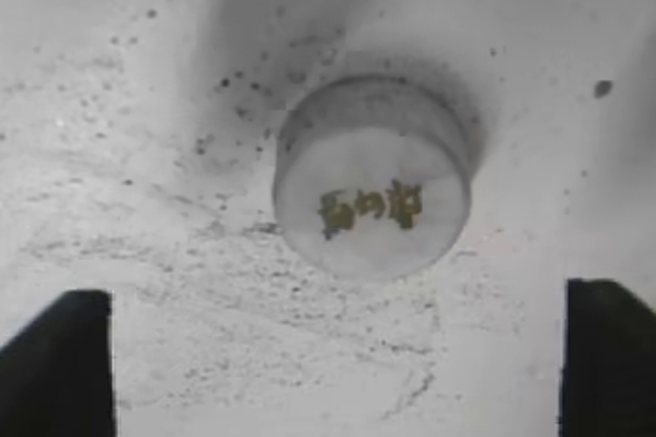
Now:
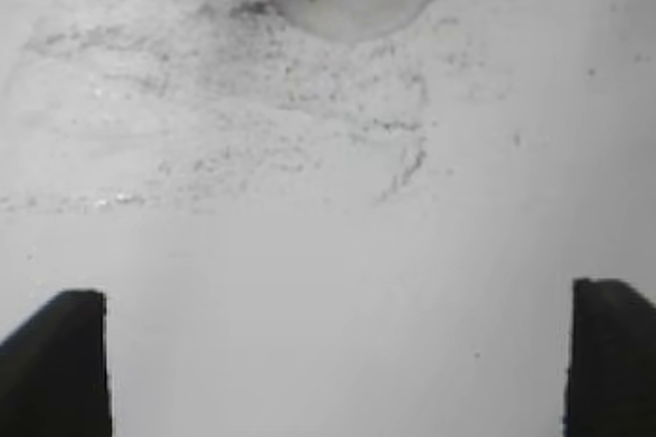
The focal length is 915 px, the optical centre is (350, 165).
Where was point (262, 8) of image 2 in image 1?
[274, 228]
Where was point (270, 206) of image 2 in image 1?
[265, 418]
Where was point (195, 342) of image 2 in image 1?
out of view
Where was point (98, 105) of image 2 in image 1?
hidden
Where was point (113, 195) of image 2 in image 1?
hidden
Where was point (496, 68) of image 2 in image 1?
[512, 301]
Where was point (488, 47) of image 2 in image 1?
[505, 281]
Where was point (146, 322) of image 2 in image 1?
out of view
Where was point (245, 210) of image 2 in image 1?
[239, 420]
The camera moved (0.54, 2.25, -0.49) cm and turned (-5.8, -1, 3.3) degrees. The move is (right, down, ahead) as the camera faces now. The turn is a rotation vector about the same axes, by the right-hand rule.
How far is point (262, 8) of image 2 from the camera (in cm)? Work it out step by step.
Same point in image 1: (274, 228)
Lens distortion: small
Corrected for the turn = (274, 228) rotated by (5.8, 1, -3.3) degrees = (291, 139)
Disparity in y = 139 - 8 = 131 px
Pixels from centre = 139 - 165 = -26 px
Depth = (focal length × move down - pixels from centre × move ahead) / disparity = (915 × 2.25 - (-26) × (-0.49)) / 131 = (2058.75 - 12.74) / 131 = 2046.01 / 131 = 15.6 cm
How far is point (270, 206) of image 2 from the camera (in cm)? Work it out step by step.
Same point in image 1: (265, 418)
Lens distortion: small
Corrected for the turn = (265, 418) rotated by (5.8, 1, -3.3) degrees = (295, 324)
Disparity in y = 324 - 206 = 118 px
Pixels from centre = 324 - 165 = 159 px
Depth = (focal length × move down - pixels from centre × move ahead) / disparity = (915 × 2.25 - 159 × (-0.49)) / 118 = (2058.75 - (-77.91)) / 118 = 2136.66 / 118 = 18.1 cm
